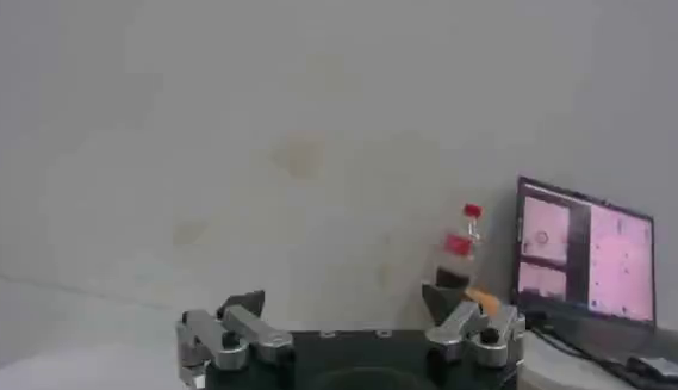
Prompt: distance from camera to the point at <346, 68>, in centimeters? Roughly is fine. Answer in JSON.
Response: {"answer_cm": 71}

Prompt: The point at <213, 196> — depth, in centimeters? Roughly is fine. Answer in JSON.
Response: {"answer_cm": 69}

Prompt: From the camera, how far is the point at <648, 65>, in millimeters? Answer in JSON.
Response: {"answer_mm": 845}

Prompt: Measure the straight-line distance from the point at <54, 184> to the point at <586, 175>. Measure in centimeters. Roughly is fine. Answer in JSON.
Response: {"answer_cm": 104}

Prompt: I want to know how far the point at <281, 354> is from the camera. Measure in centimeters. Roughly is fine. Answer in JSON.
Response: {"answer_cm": 12}

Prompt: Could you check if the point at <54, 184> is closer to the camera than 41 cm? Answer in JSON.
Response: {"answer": false}

